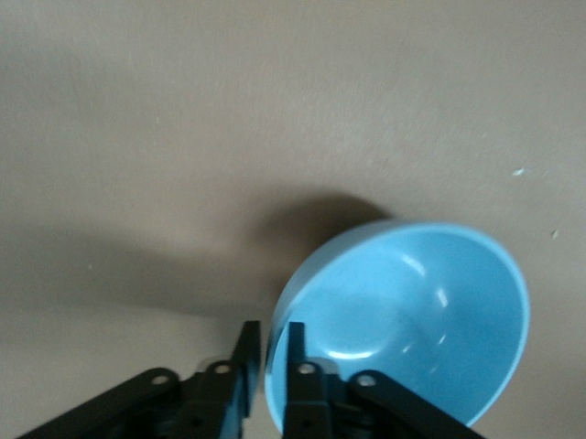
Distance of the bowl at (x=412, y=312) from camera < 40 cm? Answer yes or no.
Yes.

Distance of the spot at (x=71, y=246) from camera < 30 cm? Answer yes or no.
Yes.

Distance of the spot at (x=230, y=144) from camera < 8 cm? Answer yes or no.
No.

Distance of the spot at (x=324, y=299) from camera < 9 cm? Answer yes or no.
No.

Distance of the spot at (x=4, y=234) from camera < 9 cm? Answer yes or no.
No.

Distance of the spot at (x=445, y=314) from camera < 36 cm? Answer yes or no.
Yes.

